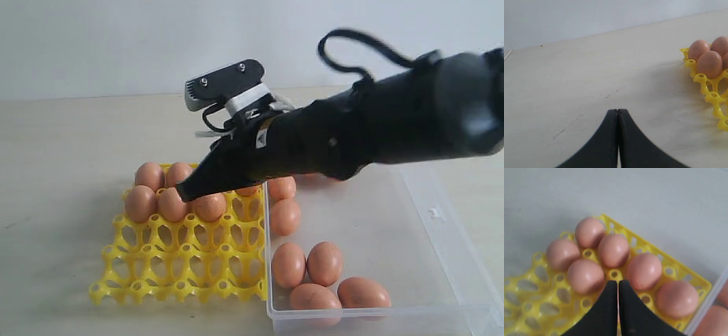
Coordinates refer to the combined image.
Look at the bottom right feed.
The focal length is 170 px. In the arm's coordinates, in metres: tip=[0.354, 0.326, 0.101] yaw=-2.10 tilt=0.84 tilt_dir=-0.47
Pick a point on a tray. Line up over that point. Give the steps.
Tray: pixel (525, 307)
Where the gripper would land: (620, 314)
Gap right in the image: about -0.107 m
Gap up in the image: about 0.002 m
Image right, in the arm's axes = (cos(yaw), sin(yaw)) = (cos(-2.10), sin(-2.10)) = (-0.505, -0.863)
Image up, in the arm's axes = (-sin(yaw), cos(yaw)) = (0.863, -0.505)
Move = gap right * image right + gap up * image up = -0.107 * (-0.505, -0.863) + 0.002 * (0.863, -0.505) = (0.056, 0.091) m
Goal = tip + move = (0.354, 0.326) + (0.056, 0.091) = (0.410, 0.417) m
Length of the move = sqrt(0.056^2 + 0.091^2) = 0.107 m
Already lined up (within 0.02 m)? 0.107 >= 0.02, so no
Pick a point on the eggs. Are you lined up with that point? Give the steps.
Eggs: pixel (585, 276)
Where the gripper would land: (620, 314)
Gap right in the image: about -0.035 m
Gap up in the image: about 0.030 m
Image right, in the arm's axes = (cos(yaw), sin(yaw)) = (cos(-2.10), sin(-2.10)) = (-0.505, -0.863)
Image up, in the arm's axes = (-sin(yaw), cos(yaw)) = (0.863, -0.505)
Move = gap right * image right + gap up * image up = -0.035 * (-0.505, -0.863) + 0.030 * (0.863, -0.505) = (0.044, 0.015) m
Goal = tip + move = (0.354, 0.326) + (0.044, 0.015) = (0.398, 0.341) m
Length of the move = sqrt(0.044^2 + 0.015^2) = 0.046 m
Lined up (within 0.02 m)? 0.046 >= 0.02, so no
